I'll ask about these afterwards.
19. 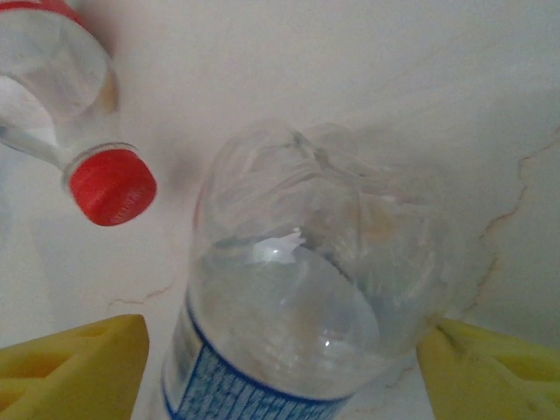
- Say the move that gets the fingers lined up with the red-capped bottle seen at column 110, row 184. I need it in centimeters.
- left by 6.4cm, then up by 2.4cm
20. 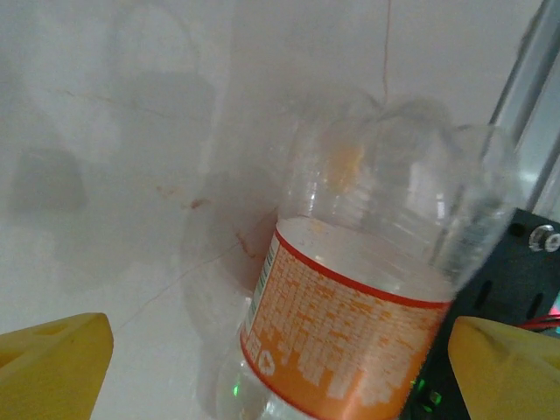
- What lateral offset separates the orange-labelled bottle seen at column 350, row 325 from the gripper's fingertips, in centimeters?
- right by 1.7cm
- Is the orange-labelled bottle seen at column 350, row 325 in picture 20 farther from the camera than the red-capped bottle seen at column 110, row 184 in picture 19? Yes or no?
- no
